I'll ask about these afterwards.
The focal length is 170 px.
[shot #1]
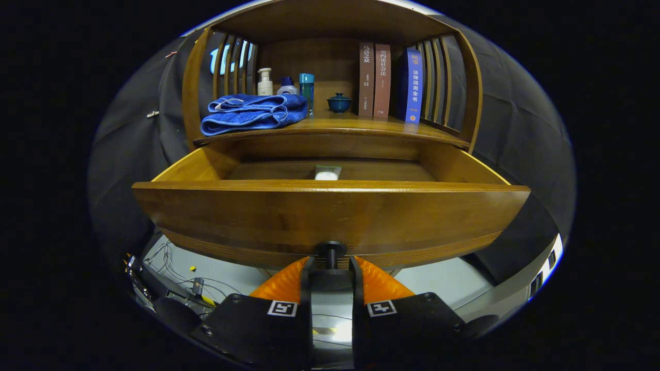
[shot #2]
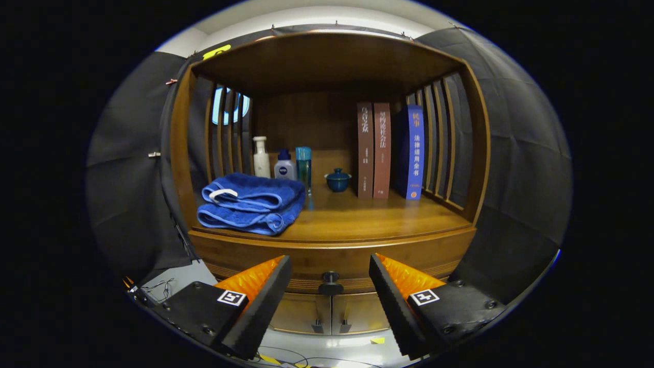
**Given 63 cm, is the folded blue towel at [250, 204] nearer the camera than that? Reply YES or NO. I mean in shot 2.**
YES.

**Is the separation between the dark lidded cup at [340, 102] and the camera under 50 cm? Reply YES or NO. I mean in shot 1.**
YES.

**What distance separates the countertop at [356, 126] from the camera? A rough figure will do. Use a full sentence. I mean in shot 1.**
The countertop at [356, 126] has a depth from the camera of 24 cm.

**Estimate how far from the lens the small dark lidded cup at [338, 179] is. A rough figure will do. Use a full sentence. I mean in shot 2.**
Along the camera's viewing axis, the small dark lidded cup at [338, 179] is 44 cm out.

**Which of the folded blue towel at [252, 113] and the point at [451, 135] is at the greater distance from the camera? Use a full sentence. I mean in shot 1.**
Out of the folded blue towel at [252, 113] and the point at [451, 135], the one further from the camera is the point at [451, 135].

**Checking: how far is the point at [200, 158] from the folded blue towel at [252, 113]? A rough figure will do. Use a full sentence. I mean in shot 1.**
The straight-line distance between the point at [200, 158] and the folded blue towel at [252, 113] is 14 cm.

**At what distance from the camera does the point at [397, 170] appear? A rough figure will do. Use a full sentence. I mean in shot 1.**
The point at [397, 170] appears at a camera distance of 35 cm.

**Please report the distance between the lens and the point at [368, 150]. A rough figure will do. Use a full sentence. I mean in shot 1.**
The estimated depth of the point at [368, 150] from the camera is 39 cm.

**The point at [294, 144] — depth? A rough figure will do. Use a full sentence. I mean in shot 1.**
The distance from the camera to the point at [294, 144] is 38 cm.

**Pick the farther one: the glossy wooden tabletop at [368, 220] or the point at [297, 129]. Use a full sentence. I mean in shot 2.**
Checking the glossy wooden tabletop at [368, 220] against the point at [297, 129], the farther from the camera turns out to be the point at [297, 129].

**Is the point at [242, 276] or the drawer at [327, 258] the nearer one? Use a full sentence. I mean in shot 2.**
Out of the point at [242, 276] and the drawer at [327, 258], closest to the camera is the point at [242, 276].

